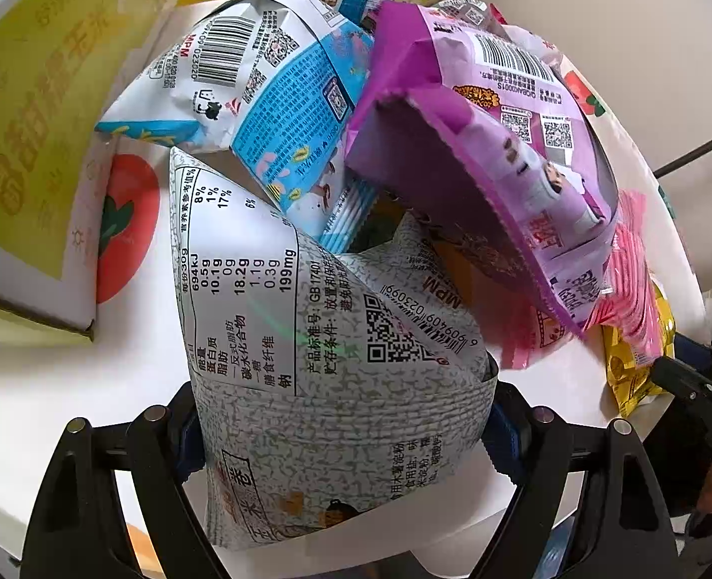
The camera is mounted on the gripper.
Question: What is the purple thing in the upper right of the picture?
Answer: A snack bag

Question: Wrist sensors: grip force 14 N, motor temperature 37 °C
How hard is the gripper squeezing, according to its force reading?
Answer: 14 N

Question: Which is farther away in this picture, pixel (250, 250) or pixel (116, 152)?
Answer: pixel (116, 152)

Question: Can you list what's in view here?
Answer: There are several colourful snack packets, a yellow-green and white box, a white surface with fruit pictures on it, and black gripper fingers.

Question: Tell me the distance from the viewpoint to pixel (129, 167). Report lengths in inches.
Answer: about 5.2 inches

Question: Estimate how far from the lens the grey speckled snack bag @ (301, 344) is. Report lengths in inches.
Answer: about 2.6 inches

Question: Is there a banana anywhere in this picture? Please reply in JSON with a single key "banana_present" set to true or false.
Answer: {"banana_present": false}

Question: Estimate the camera's range to pixel (208, 319). Report lengths in inches.
Answer: about 2.6 inches

